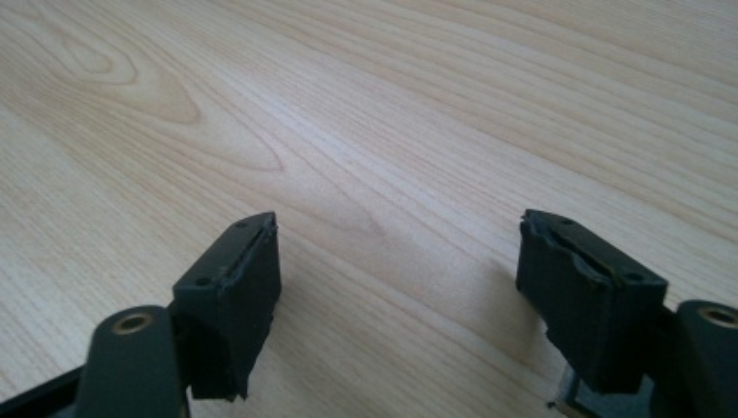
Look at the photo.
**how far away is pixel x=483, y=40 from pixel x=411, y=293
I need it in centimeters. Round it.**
12 cm

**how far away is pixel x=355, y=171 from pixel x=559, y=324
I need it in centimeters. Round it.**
8 cm

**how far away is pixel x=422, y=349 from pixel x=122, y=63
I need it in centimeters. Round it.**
16 cm

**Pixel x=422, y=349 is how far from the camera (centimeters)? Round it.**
10 cm

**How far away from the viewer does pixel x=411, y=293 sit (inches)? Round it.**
4 in

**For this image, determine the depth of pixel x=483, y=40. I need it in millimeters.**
161 mm

